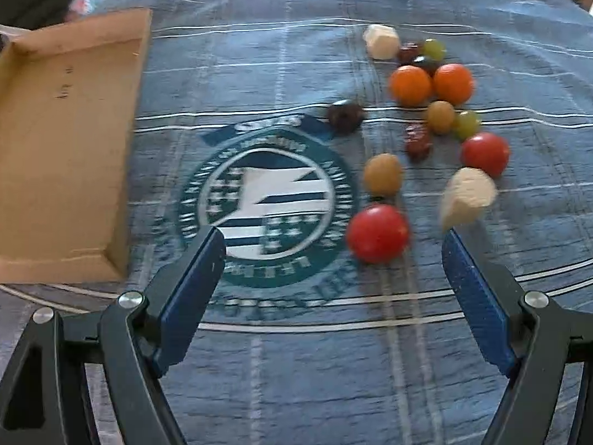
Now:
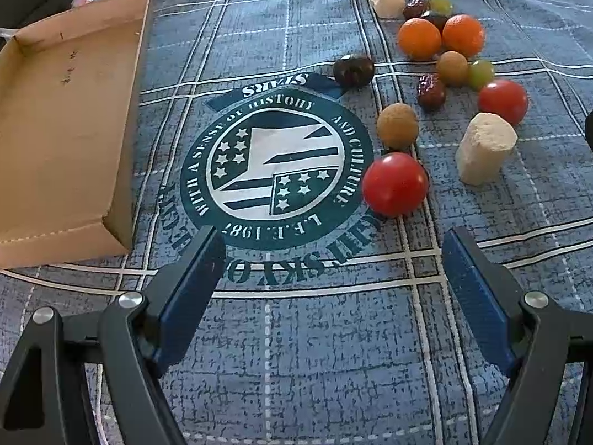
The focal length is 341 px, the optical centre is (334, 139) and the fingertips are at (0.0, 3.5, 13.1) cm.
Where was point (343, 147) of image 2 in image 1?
[331, 192]
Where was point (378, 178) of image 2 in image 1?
[362, 226]
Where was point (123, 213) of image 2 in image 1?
[119, 242]
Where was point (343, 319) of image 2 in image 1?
[325, 354]
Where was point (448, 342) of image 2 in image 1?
[420, 378]
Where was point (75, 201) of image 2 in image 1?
[72, 227]
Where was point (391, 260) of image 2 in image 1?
[371, 303]
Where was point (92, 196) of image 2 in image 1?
[89, 224]
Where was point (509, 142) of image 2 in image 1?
[488, 198]
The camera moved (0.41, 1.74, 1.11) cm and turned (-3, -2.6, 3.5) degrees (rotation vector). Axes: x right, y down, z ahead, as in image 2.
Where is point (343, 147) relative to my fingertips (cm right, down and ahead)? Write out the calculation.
Match in image 1: (331, 192)
Lens distortion: small
With the camera's turn undone = (331, 192) rotated by (3, 2.6, -3.5) degrees = (349, 174)
Disparity in y = 174 − 147 = 27 px
Pixels from centre = 174 − 139 = 35 px
Depth = (focal length × move down − pixels from centre × move ahead) ÷ disparity = (341 × 1.74 − 35 × 1.11) ÷ 27 = (593.34 − 38.85) ÷ 27 = 554.49 ÷ 27 = 20.5 cm
Right of the camera = (x − centre x) × depth ÷ focal length = (343 − 334) × 20.5 ÷ 341 = 0.5 cm
Down from the camera = (y − centre y) × depth ÷ focal length = (147 − 139) × 20.5 ÷ 341 = 0.5 cm
From the fingertips = (right, down, depth) − fingertips = (0.5, 0.5, 20.5) − (0.0, 3.5, 13.1) = (0.5, -3.0, 7.4) cm
Between the fingers? no
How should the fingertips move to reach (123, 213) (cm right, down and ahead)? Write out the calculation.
Match in image 1: (119, 242)
Lens distortion: too large to triangulate
Estimated depth ≈ 15.6 cm
Right of the camera ≈ -11.4 cm
Down from the camera ≈ 4.0 cm
From the fingertips = (right, down, depth) − fingertips = (-11.4, 4.0, 15.6) − (0.0, 3.5, 13.1) = (-11.4, 0.5, 2.5) cm
Between the fingers? no
